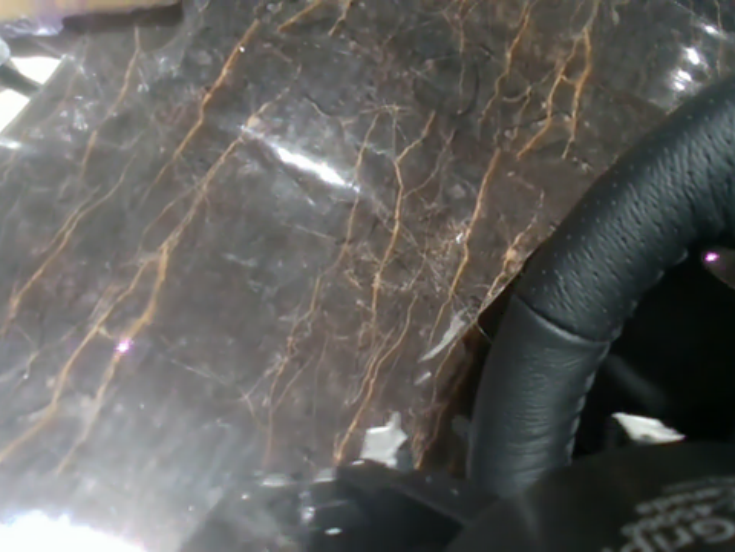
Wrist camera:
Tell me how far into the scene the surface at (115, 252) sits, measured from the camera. 305 mm.
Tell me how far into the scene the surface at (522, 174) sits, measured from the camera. 379 mm.
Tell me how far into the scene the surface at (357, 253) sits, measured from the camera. 334 mm.
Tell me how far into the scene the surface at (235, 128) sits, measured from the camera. 345 mm.
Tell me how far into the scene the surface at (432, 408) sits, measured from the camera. 312 mm.
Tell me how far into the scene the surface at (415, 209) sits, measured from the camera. 353 mm.
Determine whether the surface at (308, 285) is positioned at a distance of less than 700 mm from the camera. Yes.
